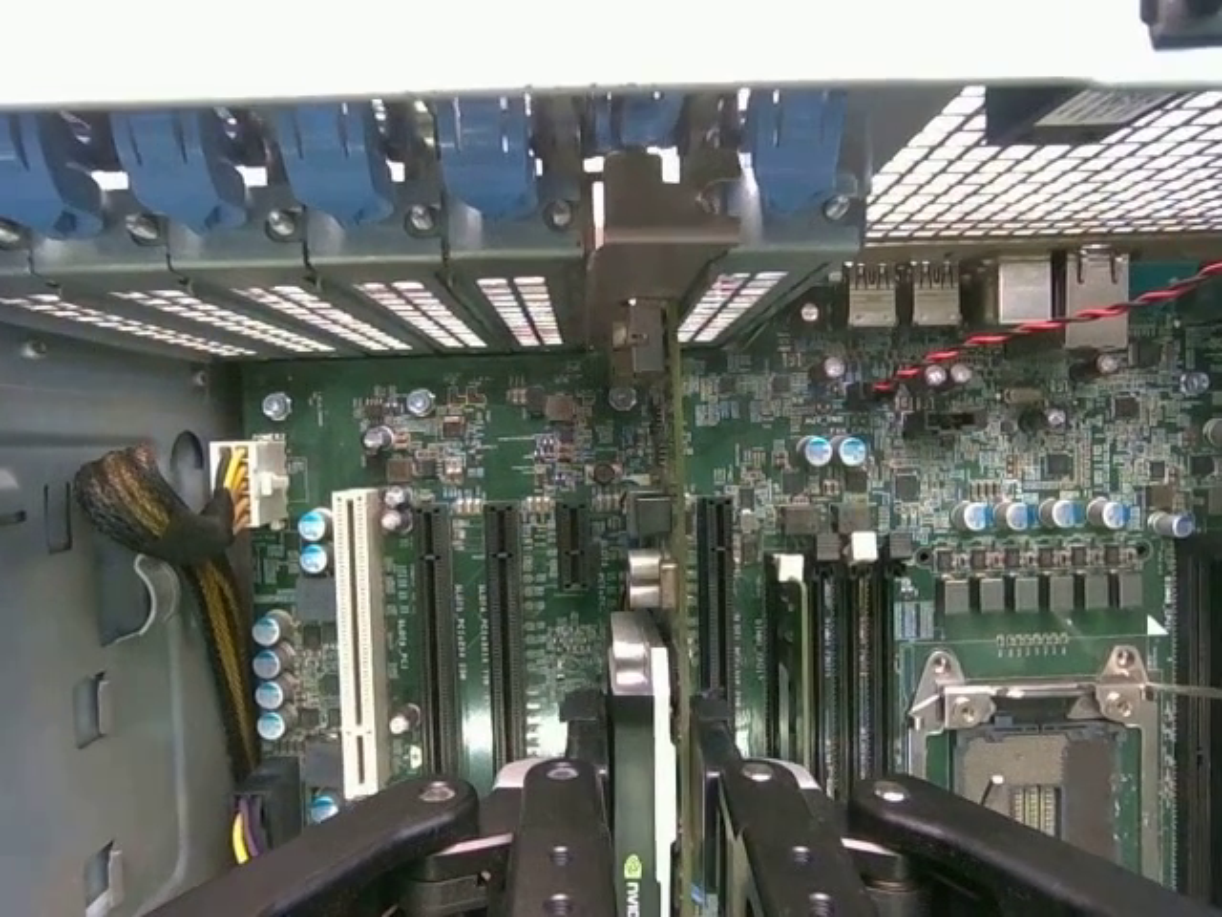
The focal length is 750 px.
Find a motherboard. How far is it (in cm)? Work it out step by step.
Location: (927, 591)
Opposite edges: (254, 577), (1174, 586)
Size in the image = sqrt((1174 - 254)^2 + (586 - 577)^2) = 920 px
True size ≈ 27.5 cm
Depth = focal length * true size / size in the image = 750 * 27.5 / 920 = 22.4 cm
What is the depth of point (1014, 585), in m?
0.220
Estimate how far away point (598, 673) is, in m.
0.222
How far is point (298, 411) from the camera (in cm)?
21.8
